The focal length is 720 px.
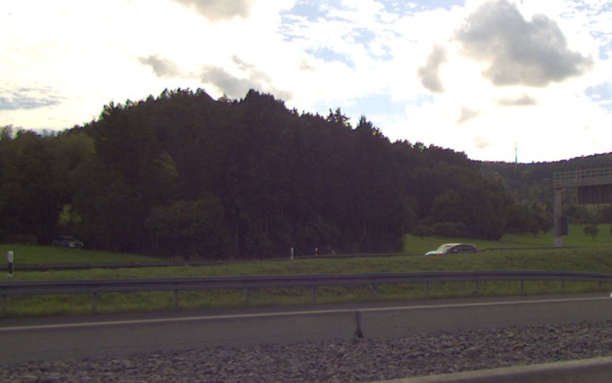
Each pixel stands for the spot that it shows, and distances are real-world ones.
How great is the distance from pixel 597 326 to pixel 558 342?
1.03 m

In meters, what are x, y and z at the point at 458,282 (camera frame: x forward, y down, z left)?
(26.58, 3.27, -5.68)

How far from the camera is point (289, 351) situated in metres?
4.85

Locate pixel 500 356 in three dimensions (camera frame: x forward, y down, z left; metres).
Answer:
(4.78, 1.07, -1.31)

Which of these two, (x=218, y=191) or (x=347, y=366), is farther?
(x=218, y=191)

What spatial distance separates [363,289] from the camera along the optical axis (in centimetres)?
2115

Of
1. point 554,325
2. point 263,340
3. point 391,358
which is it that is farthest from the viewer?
point 554,325

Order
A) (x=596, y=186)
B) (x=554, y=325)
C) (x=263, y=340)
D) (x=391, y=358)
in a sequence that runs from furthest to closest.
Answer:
1. (x=596, y=186)
2. (x=554, y=325)
3. (x=263, y=340)
4. (x=391, y=358)

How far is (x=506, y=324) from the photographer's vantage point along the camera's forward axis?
6362mm

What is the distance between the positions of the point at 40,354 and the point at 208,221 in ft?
227

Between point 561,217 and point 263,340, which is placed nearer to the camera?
point 263,340

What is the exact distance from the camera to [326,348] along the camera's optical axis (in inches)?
196

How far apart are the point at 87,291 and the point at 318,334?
645 inches

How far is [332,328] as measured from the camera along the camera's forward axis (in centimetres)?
581

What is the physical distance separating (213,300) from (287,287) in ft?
16.4

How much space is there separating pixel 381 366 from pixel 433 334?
4.36 feet

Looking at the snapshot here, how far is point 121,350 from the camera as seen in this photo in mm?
5003

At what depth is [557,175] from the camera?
76527mm

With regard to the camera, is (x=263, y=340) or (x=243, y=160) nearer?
(x=263, y=340)

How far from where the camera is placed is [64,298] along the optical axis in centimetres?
2000

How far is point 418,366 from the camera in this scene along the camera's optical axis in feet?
14.5

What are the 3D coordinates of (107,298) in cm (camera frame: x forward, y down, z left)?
(1763, 250, 481)

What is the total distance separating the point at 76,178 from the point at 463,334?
261ft
